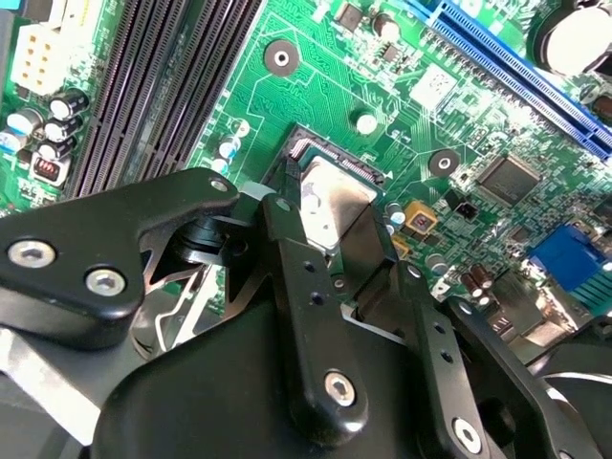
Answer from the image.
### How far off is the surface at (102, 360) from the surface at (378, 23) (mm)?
119 mm.

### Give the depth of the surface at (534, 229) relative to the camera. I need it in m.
0.170 m.

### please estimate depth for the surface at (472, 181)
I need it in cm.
15.7 cm.

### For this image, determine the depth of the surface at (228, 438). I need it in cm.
5.5 cm.

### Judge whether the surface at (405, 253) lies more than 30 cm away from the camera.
No.

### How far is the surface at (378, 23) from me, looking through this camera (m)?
0.119 m.

